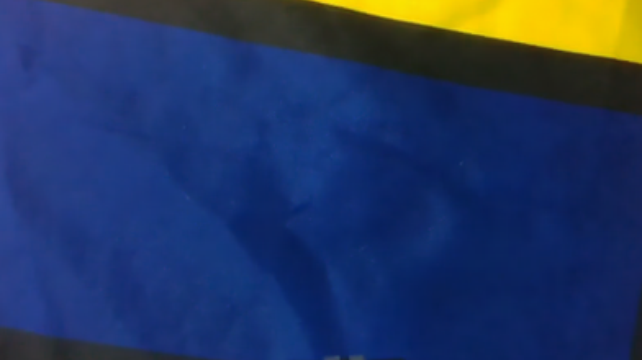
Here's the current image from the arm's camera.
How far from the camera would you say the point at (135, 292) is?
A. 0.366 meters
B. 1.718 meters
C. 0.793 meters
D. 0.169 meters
A
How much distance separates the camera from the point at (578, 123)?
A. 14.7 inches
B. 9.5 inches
A
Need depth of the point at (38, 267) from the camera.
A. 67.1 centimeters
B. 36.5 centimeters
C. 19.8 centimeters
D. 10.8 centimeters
B
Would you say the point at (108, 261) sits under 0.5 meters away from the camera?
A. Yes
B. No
A
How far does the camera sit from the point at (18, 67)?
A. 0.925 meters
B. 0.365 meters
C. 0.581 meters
B
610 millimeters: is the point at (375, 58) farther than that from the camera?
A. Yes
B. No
B
